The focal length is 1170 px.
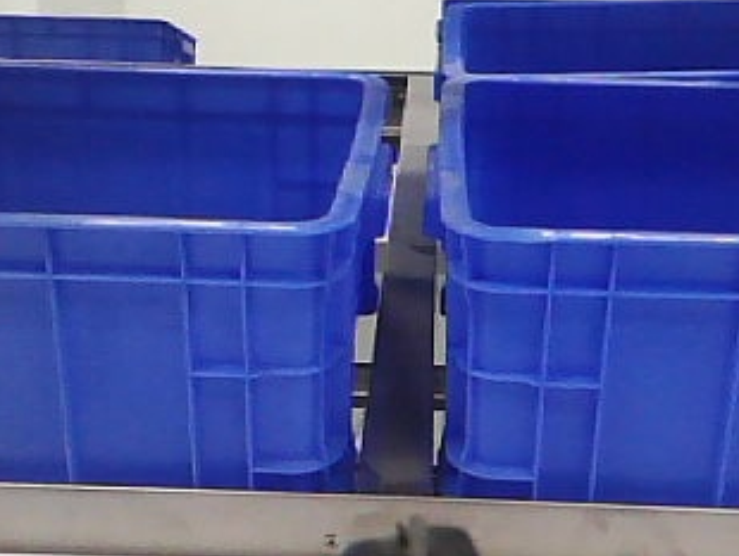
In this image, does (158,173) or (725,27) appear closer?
(158,173)

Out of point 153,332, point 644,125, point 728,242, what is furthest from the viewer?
point 644,125

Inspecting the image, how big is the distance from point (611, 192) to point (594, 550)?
1.053 ft

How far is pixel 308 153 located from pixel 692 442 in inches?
14.71

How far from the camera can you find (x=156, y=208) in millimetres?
860

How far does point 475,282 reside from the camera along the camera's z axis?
1.799 feet

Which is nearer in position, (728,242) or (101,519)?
(728,242)

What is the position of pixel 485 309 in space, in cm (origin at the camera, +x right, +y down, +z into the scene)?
(5.5, 1.5, 55.4)

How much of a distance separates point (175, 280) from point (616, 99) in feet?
1.256

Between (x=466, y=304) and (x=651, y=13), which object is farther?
(x=651, y=13)

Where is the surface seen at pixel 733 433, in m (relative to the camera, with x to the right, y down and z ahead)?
(0.177, 0.076, 0.569)

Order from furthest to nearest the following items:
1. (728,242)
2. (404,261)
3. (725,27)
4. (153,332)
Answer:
(725,27) → (404,261) → (153,332) → (728,242)

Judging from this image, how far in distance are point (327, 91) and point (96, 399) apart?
0.319 meters

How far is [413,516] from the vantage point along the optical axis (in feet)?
1.933

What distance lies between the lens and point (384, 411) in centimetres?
66.5

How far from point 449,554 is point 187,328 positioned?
46.9 cm

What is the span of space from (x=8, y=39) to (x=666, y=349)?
6.011 ft

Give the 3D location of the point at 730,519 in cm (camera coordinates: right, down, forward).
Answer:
(17.8, 11.9, 57.7)

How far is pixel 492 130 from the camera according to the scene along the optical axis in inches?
32.29

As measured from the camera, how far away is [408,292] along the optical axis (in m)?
0.828

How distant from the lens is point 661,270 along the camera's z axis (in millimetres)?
536

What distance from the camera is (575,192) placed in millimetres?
834

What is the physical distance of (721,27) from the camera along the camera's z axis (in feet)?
3.549
